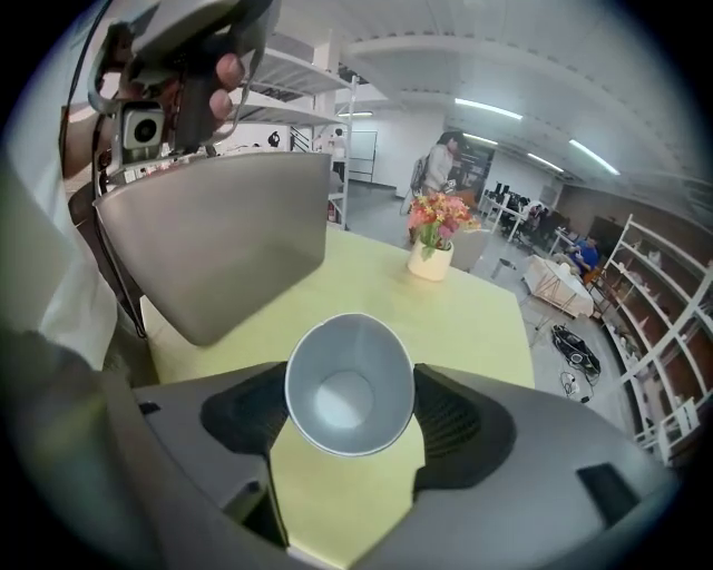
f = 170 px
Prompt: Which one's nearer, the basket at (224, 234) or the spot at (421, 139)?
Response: The basket at (224, 234) is in front.

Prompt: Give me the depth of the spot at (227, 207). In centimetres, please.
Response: It's roughly 16.5 centimetres from the lens.

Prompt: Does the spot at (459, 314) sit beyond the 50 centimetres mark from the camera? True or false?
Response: False

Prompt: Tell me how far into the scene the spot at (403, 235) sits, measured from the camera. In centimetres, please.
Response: About 283.1 centimetres.

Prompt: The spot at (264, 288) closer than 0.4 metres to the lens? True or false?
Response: True

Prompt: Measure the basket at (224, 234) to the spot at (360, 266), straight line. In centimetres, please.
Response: 29.5 centimetres or so.

